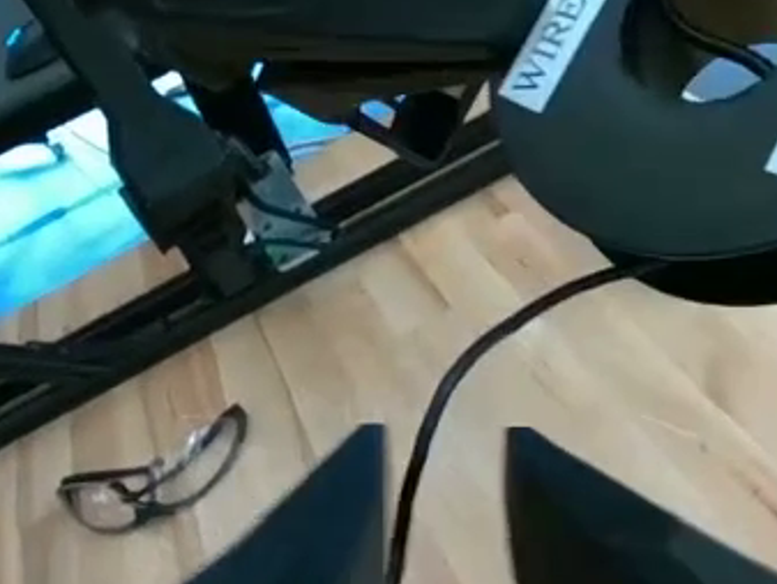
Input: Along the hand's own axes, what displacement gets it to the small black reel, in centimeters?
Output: right 3.7 cm; up 4.0 cm; back 0.5 cm
